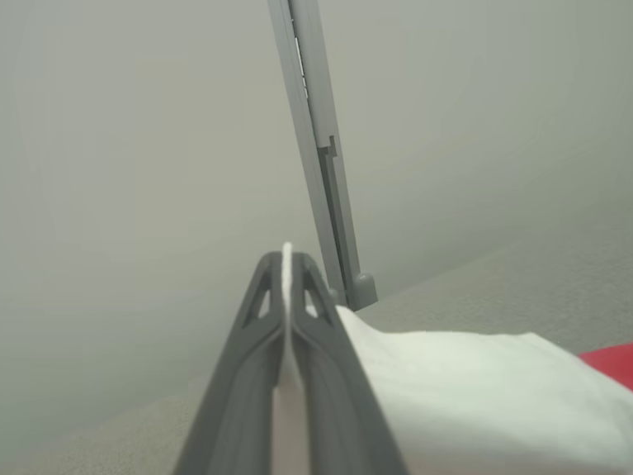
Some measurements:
**What's farther from the viewpoint: the point at (255, 41) or the point at (65, 444)?**
point at (255, 41)

**What's farther from the viewpoint: the point at (128, 445) or the point at (351, 194)?**
point at (351, 194)

**What's farther from the viewpoint: the point at (182, 60) or the point at (368, 153)?**
point at (368, 153)

**From this vantage point, how far off is the point at (40, 239)? Use m. Number only.**
0.483

**What's the straight distance from the point at (255, 41) over to the point at (128, 445)? Use m. Number only.**
0.498

**Length of the straight line joining the point at (182, 60) and the point at (65, 444)? Use m. Number only.**
0.447

**need distance the point at (351, 194) to the point at (40, 239)
Use m. Number only.**
0.448

